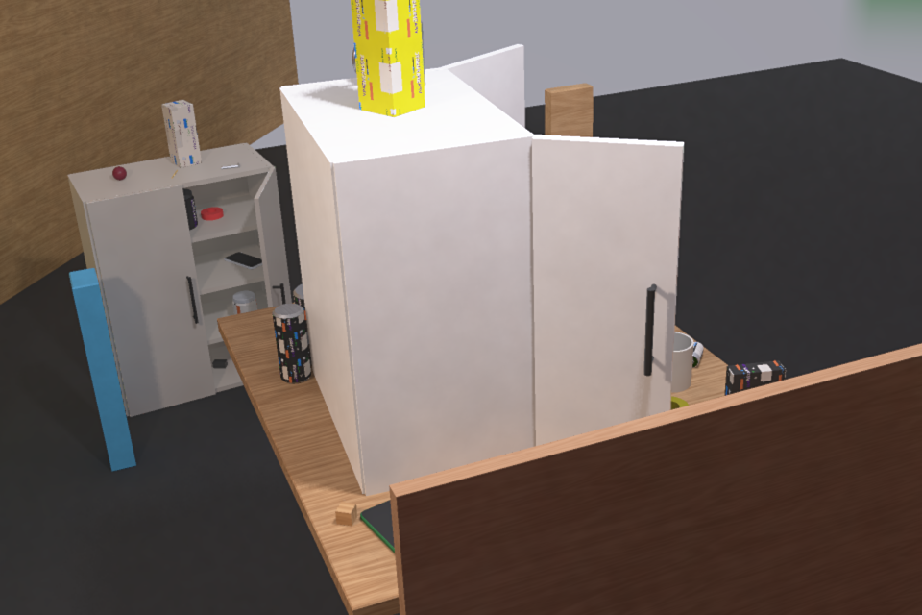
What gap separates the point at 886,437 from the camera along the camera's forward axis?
1.22m

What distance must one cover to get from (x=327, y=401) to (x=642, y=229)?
0.65m

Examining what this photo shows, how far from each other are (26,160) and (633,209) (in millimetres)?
3587

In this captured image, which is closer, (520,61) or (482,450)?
(482,450)

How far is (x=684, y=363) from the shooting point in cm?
180.3

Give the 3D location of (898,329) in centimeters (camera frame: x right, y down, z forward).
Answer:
(153.7, 7.6, 384.9)

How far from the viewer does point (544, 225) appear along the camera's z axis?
1486 mm

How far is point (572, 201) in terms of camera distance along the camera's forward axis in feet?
4.79

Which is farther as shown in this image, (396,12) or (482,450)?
(482,450)

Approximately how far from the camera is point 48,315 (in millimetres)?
4233

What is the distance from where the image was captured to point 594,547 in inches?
43.89

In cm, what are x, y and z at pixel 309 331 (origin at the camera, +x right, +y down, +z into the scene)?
(-26.0, 4.0, 188.4)

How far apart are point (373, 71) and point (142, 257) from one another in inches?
78.61

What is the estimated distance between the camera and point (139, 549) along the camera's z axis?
114.91 inches

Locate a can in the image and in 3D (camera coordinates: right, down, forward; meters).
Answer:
(291,343), at (-0.288, 0.061, 1.862)

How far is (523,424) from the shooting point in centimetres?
163.2

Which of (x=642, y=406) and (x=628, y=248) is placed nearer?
(x=628, y=248)

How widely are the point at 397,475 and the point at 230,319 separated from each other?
684 millimetres
